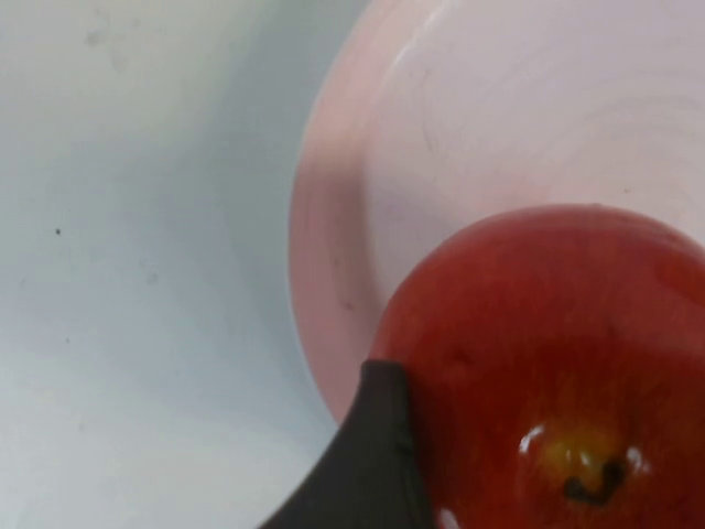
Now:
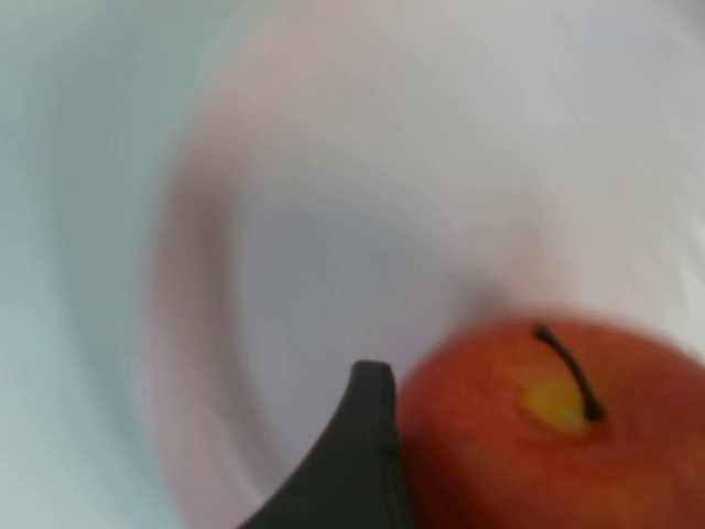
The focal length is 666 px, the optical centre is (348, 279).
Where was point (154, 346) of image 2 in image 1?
[309, 263]
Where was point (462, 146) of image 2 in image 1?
[566, 65]
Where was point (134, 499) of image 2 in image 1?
[294, 414]
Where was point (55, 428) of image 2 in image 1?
[228, 349]
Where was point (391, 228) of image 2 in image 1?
[507, 147]
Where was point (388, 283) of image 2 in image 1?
[507, 199]
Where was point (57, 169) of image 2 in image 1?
[227, 122]
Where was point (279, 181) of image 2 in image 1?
[407, 112]
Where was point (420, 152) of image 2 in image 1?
[529, 75]
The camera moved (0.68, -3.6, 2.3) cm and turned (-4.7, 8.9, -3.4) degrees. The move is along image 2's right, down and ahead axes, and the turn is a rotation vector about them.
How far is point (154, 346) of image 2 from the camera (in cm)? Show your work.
In image 1: (309, 263)
Lens distortion: small
Corrected for the turn = (309, 263) rotated by (4.7, -8.9, 3.4) degrees = (206, 202)
Disparity in y = 202 − 346 = -144 px
Pixels from centre = 202 − 279 = -77 px
Depth = (focal length × move down − pixels from centre × move ahead) / disparity = (666 × (-3.6) − (-77) × 2.3) / (-144) = (-2397.6 − (-177.1)) / (-144) = -2220.5 / (-144) = 15.4 cm
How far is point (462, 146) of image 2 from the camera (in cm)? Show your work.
In image 1: (566, 65)
Lens distortion: small
Corrected for the turn = (566, 65) rotated by (4.7, -8.9, 3.4) degrees = (474, 23)
Disparity in y = 23 − 146 = -123 px
Pixels from centre = 23 − 279 = -256 px
Depth = (focal length × move down − pixels from centre × move ahead) / disparity = (666 × (-3.6) − (-256) × 2.3) / (-123) = (-2397.6 − (-588.8)) / (-123) = -1808.8 / (-123) = 14.7 cm
